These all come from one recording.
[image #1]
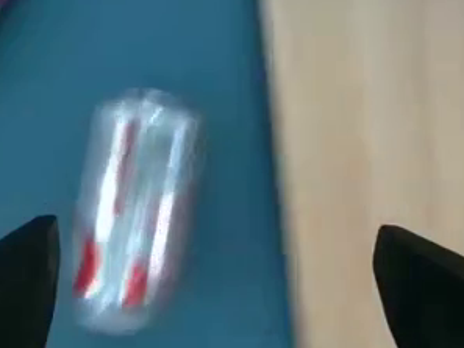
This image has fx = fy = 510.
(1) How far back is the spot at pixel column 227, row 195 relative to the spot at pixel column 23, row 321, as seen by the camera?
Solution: Estimated 23.4 centimetres.
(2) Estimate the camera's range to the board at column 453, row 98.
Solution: Approximately 27.2 centimetres.
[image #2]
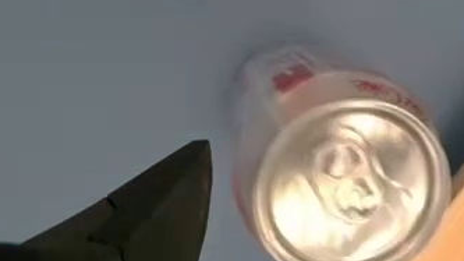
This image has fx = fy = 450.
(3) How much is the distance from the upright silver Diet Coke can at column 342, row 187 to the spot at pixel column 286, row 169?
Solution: approx 1.7 centimetres
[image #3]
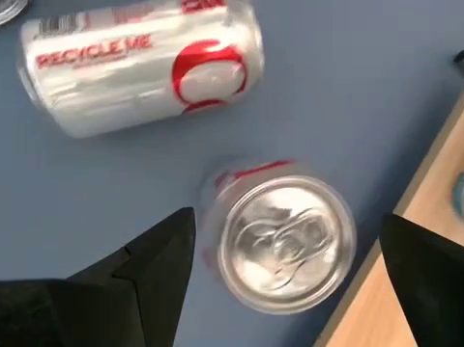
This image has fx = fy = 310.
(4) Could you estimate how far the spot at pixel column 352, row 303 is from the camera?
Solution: The depth is 21.3 centimetres.
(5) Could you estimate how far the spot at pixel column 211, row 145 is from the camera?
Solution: I'd estimate 24.1 centimetres.
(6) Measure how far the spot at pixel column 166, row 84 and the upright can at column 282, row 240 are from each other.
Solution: Somewhere around 10.5 centimetres.
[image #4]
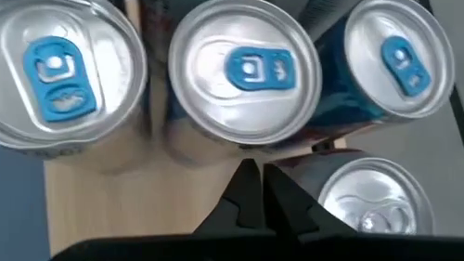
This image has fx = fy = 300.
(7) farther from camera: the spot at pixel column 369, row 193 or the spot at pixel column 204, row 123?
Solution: The spot at pixel column 369, row 193 is the farther one.
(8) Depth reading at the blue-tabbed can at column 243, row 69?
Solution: Roughly 9.8 centimetres.
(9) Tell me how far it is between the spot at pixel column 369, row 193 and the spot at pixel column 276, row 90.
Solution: Somewhere around 6.6 centimetres.
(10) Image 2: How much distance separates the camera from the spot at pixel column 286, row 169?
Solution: Roughly 12.3 centimetres from the viewpoint.
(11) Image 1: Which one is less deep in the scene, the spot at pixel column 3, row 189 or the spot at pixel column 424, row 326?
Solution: Going with the spot at pixel column 424, row 326.
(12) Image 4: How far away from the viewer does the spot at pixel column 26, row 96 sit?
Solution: That's 8.2 centimetres.
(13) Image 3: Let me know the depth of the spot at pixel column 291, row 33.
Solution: 25.3 centimetres.
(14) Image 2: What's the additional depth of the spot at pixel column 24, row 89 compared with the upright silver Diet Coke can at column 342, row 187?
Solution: Just about 10.5 centimetres.
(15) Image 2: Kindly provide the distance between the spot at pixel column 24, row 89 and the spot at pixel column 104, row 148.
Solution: Straight line: 4.5 centimetres.
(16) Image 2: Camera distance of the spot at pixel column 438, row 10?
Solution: Its depth is about 23.6 centimetres.
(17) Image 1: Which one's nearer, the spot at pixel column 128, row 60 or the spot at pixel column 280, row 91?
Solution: Going with the spot at pixel column 280, row 91.
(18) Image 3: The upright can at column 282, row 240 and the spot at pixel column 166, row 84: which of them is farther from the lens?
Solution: The spot at pixel column 166, row 84, it's more distant.
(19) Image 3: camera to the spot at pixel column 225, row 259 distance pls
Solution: It's roughly 13.0 centimetres from the lens.
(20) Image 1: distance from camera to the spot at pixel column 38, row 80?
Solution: Depth: 30.8 centimetres.
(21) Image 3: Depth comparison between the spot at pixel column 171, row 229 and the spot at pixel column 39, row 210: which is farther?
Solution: The spot at pixel column 39, row 210 is farther.
